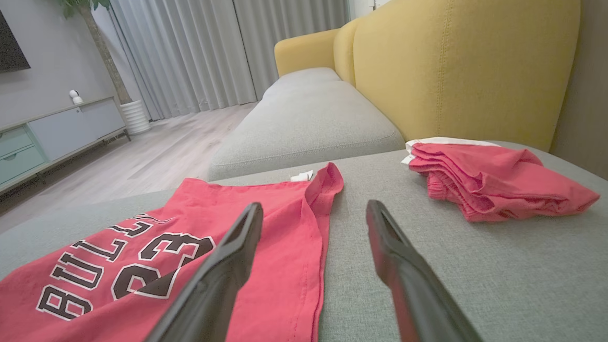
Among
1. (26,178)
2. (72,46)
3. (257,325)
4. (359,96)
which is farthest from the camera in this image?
(72,46)

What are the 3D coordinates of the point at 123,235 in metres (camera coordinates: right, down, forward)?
(-0.206, 0.074, 0.289)

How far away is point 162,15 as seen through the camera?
341.7 centimetres

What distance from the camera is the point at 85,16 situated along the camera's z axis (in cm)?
280.6

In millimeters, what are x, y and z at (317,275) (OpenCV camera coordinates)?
(12, 94, 224)

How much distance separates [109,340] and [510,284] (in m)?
0.339

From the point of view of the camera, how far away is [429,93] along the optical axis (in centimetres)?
57.9

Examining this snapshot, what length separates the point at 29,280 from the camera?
9.76 inches

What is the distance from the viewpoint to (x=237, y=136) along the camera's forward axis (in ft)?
2.730

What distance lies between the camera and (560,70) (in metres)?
0.509

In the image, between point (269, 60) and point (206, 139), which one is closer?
point (206, 139)

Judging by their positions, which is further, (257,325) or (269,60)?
(269,60)

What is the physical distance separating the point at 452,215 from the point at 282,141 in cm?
51.5

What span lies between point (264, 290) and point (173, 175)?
1649 mm

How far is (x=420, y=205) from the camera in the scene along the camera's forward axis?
297 millimetres

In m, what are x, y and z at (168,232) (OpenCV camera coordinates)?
(-0.158, 0.072, 0.299)

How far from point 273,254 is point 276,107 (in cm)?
87.5

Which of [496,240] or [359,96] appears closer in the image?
[496,240]

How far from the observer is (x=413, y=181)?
0.353m

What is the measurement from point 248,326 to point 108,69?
12.478 feet

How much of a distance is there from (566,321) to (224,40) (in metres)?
4.050

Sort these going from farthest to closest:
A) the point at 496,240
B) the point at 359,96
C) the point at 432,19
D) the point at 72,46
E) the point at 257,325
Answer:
the point at 72,46, the point at 359,96, the point at 432,19, the point at 496,240, the point at 257,325

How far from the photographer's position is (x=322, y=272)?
0.751 ft
